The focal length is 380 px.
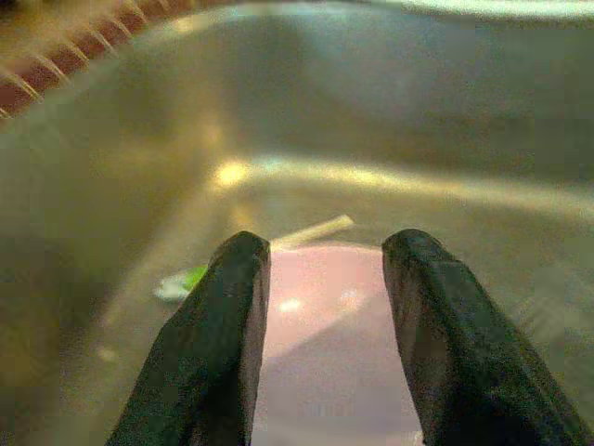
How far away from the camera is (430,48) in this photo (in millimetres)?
222

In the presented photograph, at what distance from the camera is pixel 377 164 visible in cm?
29.5

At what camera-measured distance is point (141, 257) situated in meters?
0.260

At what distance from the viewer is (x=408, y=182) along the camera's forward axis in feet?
0.962

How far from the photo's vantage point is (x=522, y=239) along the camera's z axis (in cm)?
27.0

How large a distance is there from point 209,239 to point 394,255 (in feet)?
0.728

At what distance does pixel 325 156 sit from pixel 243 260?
236mm

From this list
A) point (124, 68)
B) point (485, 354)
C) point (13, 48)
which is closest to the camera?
point (485, 354)

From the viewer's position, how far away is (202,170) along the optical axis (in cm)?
29.8

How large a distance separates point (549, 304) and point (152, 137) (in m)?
0.286

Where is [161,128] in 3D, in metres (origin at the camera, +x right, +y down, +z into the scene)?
(-0.093, -0.063, 0.259)

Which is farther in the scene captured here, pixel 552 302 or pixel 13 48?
pixel 552 302

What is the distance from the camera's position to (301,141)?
11.78 inches

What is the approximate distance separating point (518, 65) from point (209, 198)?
22.9 centimetres

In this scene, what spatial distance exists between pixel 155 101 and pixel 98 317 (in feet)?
0.470

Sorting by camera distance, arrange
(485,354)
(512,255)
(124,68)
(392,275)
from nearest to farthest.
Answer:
(485,354)
(392,275)
(124,68)
(512,255)

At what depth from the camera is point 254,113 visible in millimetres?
286

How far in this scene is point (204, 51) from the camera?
25.2 cm

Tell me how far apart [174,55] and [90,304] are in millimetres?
167

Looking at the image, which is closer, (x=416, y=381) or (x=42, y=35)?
(x=416, y=381)

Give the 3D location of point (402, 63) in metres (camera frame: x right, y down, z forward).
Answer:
(0.067, -0.097, 0.233)

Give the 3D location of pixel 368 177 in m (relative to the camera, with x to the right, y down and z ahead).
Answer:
(0.058, -0.033, 0.302)

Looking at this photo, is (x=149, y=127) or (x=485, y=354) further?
(x=149, y=127)
